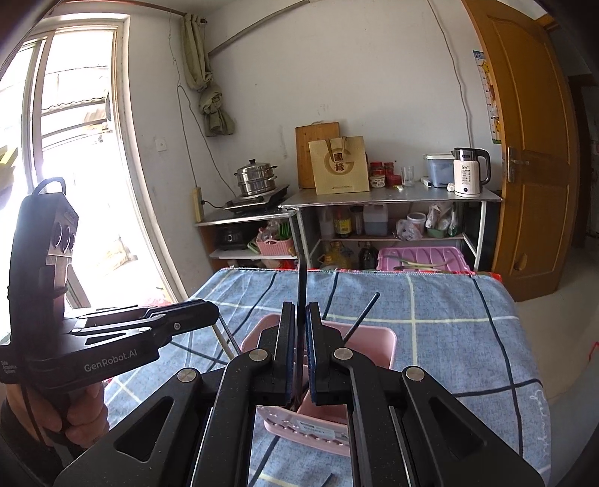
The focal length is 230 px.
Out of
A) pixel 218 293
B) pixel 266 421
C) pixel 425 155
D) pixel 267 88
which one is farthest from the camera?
pixel 267 88

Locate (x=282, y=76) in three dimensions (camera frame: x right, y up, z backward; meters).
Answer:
(-0.106, 1.236, -1.280)

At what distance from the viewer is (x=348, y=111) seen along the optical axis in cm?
127.7

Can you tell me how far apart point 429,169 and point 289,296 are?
45.56 inches

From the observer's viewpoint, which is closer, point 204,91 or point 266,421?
point 266,421

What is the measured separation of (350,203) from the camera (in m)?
1.102

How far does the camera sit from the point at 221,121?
1.491 meters

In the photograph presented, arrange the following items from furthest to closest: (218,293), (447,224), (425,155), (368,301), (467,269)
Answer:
(447,224) > (425,155) > (467,269) > (218,293) > (368,301)

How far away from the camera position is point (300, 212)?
123.6 centimetres

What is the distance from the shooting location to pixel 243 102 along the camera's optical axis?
1444 mm

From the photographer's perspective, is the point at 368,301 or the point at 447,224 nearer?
the point at 368,301

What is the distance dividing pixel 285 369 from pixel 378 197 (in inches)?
45.07

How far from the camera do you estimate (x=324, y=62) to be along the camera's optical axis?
1.152 meters

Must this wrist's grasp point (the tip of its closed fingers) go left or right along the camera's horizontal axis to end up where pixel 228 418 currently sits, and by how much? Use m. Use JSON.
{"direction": "left", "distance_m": 0.020}

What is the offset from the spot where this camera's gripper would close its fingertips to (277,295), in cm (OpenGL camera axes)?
(-4.7, -6.5, -39.3)

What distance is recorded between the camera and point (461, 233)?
120.7cm

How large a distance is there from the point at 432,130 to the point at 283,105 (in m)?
1.025

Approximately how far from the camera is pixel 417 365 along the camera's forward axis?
0.282 m

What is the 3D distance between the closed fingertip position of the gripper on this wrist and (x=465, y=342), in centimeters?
33.5

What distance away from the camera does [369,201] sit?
3.475ft

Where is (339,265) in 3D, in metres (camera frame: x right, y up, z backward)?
(0.285, -0.093, -1.551)

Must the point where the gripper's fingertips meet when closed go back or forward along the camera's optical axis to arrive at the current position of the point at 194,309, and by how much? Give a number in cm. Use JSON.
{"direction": "forward", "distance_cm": 2.5}

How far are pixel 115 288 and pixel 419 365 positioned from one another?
3.410 m

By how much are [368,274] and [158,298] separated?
211.5 cm

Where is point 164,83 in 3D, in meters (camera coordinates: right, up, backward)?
(-0.885, 1.114, -1.024)

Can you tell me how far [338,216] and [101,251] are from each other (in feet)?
12.332
